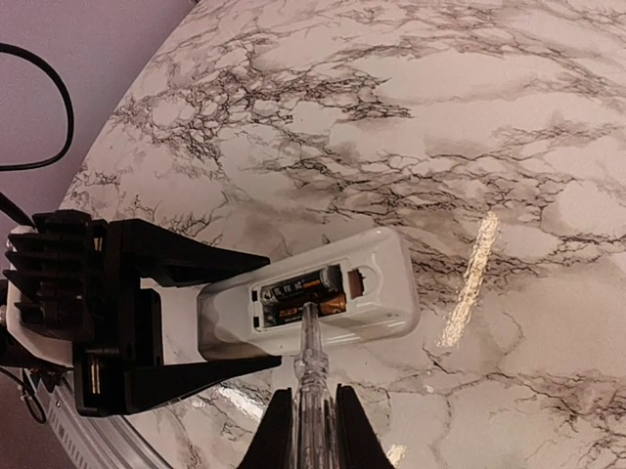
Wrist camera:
* **camera depth of point (x=379, y=356):** 21.8 cm.
* **viewer distance to point (x=218, y=412):** 24.6 cm.
* **closer: point (x=565, y=358) or point (x=96, y=430):** Point (x=565, y=358).
* **Euclidean point (x=218, y=412)–point (x=407, y=150):** 26.9 cm.
* **point (x=311, y=208) range from camera:** 28.4 cm.
* **point (x=476, y=71) observed depth:** 26.8 cm.
* **estimated depth of point (x=407, y=150):** 26.8 cm.
